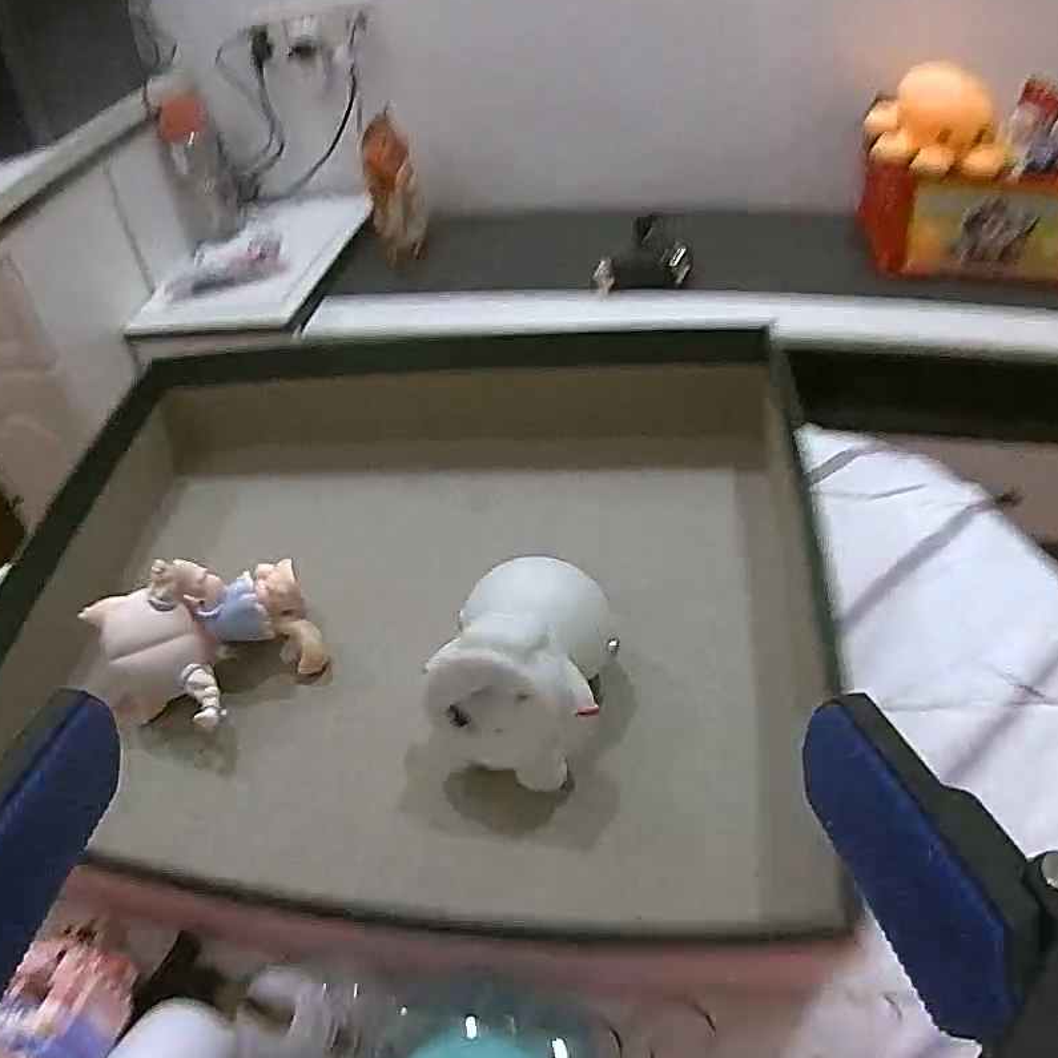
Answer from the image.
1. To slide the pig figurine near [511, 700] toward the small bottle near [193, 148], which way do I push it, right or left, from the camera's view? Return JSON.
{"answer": "left"}
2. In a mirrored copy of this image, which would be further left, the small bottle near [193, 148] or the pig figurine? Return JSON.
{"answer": "the pig figurine"}
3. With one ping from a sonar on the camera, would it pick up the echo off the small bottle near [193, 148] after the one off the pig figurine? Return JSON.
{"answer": "yes"}
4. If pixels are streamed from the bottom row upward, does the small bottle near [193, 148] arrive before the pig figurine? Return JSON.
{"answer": "no"}
